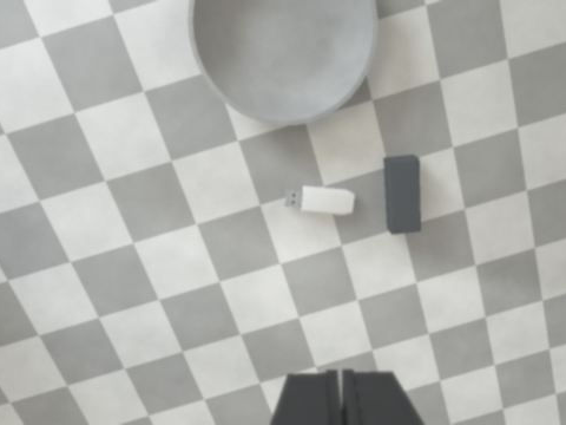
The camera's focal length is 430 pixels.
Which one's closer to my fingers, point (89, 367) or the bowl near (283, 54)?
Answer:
the bowl
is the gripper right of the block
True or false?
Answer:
false
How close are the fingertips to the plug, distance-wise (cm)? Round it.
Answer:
23 cm
